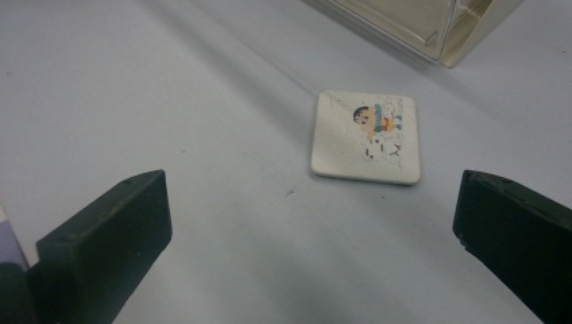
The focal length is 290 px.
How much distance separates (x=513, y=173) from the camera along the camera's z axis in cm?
15.6

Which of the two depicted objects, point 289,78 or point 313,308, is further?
point 289,78

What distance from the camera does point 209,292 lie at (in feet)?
0.449

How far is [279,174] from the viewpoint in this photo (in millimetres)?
163

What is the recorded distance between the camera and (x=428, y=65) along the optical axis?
0.193 m

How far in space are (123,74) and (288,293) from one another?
0.181 m

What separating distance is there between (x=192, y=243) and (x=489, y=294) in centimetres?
14.0

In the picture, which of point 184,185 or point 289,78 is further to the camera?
point 289,78

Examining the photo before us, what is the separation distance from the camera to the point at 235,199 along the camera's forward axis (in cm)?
15.7

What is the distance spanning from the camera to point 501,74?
7.35 inches

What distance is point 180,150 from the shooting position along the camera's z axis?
6.82 inches

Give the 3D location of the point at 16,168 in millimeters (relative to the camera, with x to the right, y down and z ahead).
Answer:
(-161, 4, 174)

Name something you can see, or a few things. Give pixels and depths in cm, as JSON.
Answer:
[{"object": "tile", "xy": [367, 139], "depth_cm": 16.5}]

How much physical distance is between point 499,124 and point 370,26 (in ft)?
0.357

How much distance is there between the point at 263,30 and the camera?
0.218m

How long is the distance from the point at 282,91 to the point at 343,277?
116 millimetres

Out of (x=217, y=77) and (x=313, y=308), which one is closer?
(x=313, y=308)

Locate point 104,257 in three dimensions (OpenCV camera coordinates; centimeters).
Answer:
(-3.8, 2.0, 6.2)
